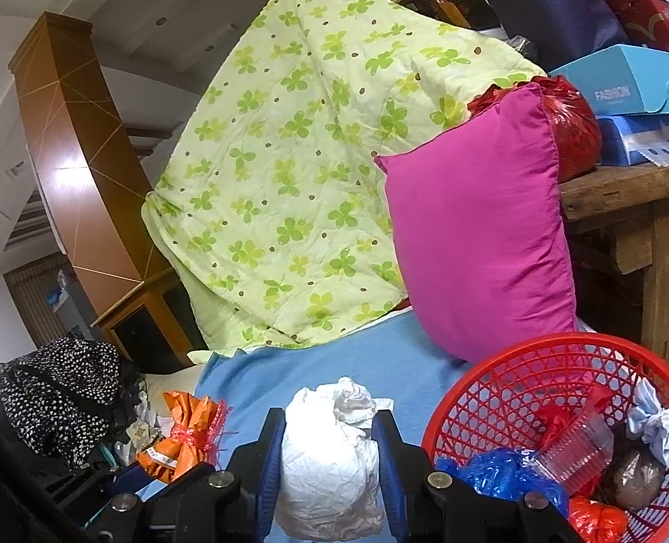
Q: distance camera the point at (44, 313)
(in mm) Number only.
A: 3227
Q: checking depth order, the point at (544, 271) or the point at (451, 80) nearer the camera?
A: point at (544, 271)
Q: In this picture, how far from the camera is the point at (602, 279), in mm? Number only.
A: 635
Q: Depth of the point at (183, 210) from the viewer, in mm? Number only.
A: 1245
Q: How far away from the viewer does the point at (327, 311) sit, in mm? Number only.
A: 1045
